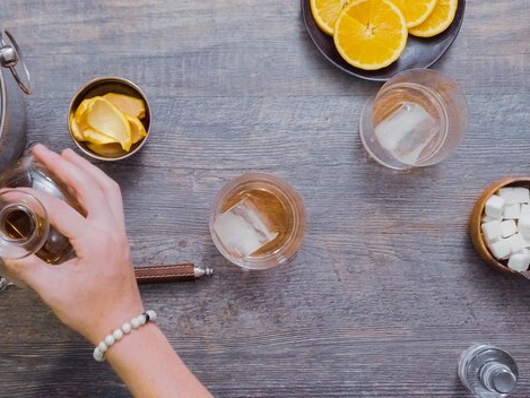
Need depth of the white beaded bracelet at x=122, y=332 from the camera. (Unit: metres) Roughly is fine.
Roughly 0.81 m.
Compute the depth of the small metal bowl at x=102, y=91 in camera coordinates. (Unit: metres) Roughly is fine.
Roughly 0.90 m.
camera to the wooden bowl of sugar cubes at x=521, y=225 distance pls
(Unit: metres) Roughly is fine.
Roughly 0.90 m.
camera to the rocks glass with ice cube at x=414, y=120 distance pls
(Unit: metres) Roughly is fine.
Roughly 0.92 m.
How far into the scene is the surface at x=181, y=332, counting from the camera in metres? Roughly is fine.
Roughly 0.92 m.
